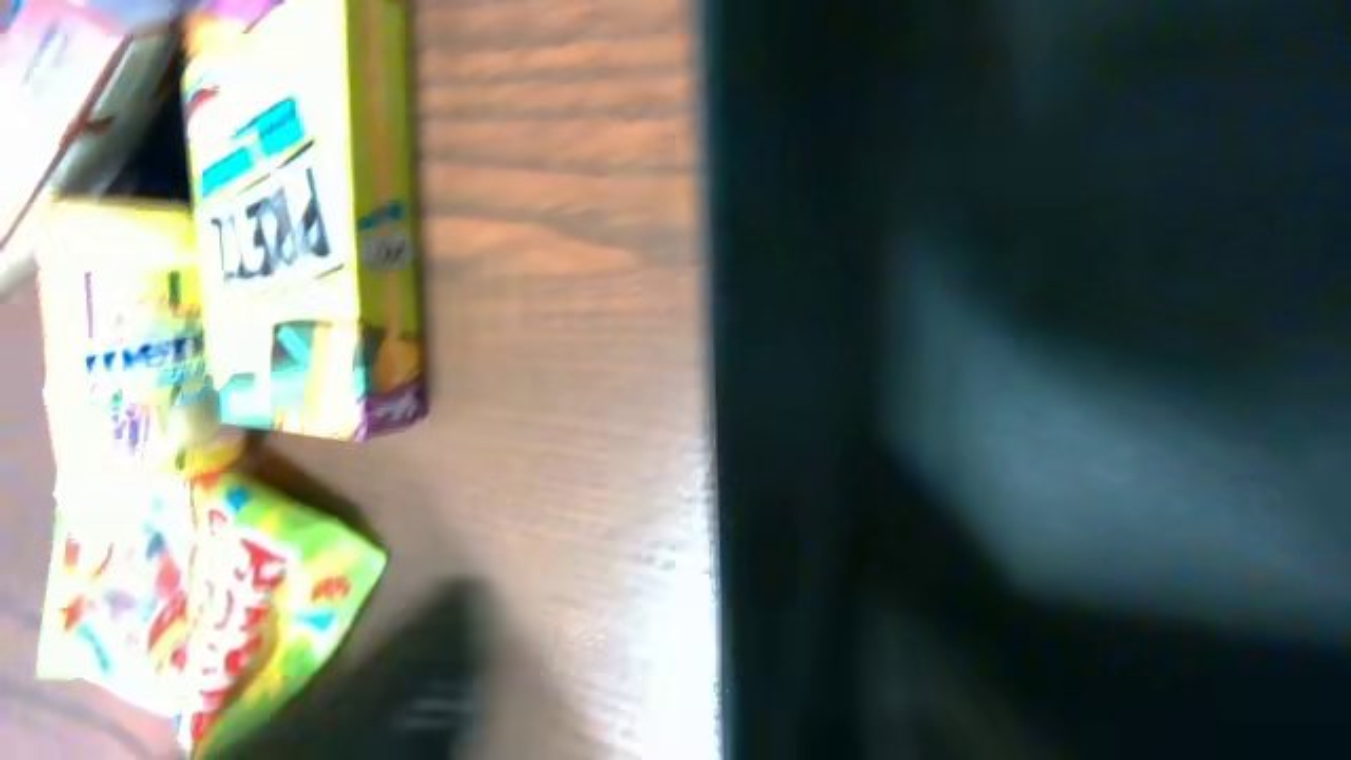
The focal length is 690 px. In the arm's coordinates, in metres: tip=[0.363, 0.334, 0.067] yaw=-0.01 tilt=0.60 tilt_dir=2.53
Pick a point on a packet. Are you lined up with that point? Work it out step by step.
Packet: pixel (298, 127)
Spot straight below the gripper: (827, 499)
Error right in the picture ~ -0.149 m
Error up in the picture ~ 0.096 m
Picture right, in the arm's axes = (cos(yaw), sin(yaw)) = (cos(-0.01), sin(-0.01)) = (1.000, -0.010)
Picture up, in the arm's axes = (-sin(yaw), cos(yaw)) = (0.010, 1.000)
Move = error right * picture right + error up * picture up = -0.149 * (1.000, -0.010) + 0.096 * (0.010, 1.000) = (-0.148, 0.097) m
Target = tip + move = (0.363, 0.334) + (-0.148, 0.097) = (0.215, 0.431) m
Length of the move = sqrt((-0.148)**2 + 0.097**2) = 0.177 m
Lined up (within 0.02 m)? 0.177 >= 0.02, so no
